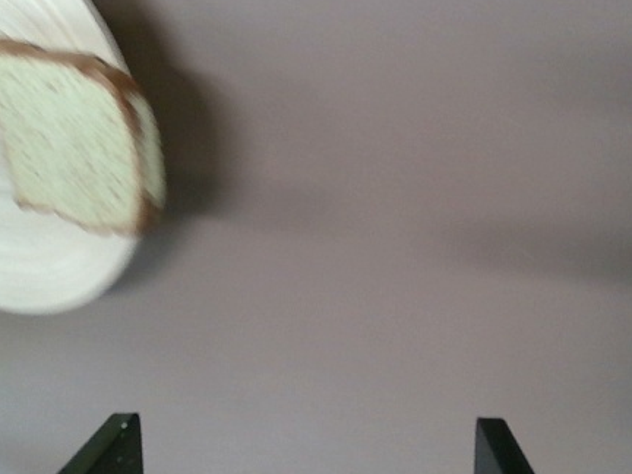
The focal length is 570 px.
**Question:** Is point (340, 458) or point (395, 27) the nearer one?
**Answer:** point (395, 27)

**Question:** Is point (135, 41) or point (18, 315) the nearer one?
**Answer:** point (135, 41)

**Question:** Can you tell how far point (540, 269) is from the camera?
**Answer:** 13 inches

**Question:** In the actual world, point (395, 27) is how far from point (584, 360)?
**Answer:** 10 inches

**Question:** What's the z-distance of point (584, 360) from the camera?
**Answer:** 14 inches

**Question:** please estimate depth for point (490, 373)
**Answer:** 15 inches

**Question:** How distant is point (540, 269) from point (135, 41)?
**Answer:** 12 inches

